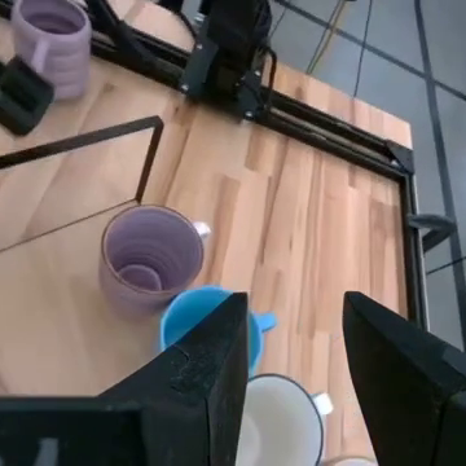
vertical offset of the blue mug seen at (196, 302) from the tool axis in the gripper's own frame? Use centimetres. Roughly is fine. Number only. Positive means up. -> -13
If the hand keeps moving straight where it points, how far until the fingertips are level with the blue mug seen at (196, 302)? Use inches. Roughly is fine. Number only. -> 9
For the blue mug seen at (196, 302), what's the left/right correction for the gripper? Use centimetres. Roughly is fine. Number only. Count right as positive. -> -7
